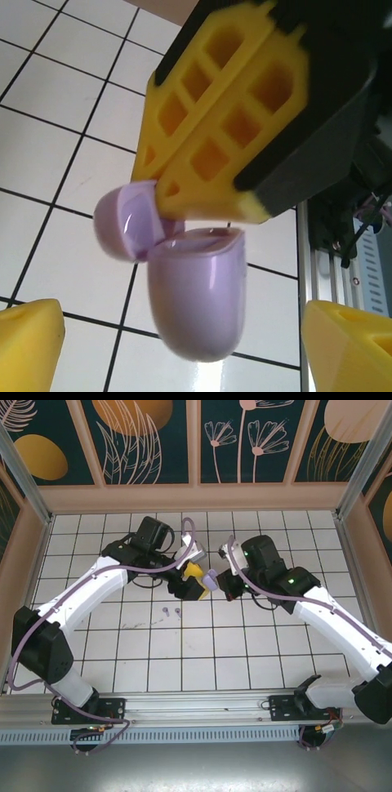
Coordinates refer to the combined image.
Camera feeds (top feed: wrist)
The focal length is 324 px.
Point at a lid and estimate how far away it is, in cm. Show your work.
Location: (127, 231)
Edges: (120, 187), (136, 261)
Apparent span = sqrt((136 - 120)^2 + (261 - 187)^2) = 76 px
Physical span ≈ 1.8 cm
Distance = focal length * physical span / apparent span = 324 * 1.8 / 76 = 7.7 cm
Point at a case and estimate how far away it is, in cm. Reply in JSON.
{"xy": [192, 298], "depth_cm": 6.8}
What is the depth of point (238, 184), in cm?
8.1
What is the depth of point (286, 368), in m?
0.339
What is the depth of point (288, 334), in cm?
35.7
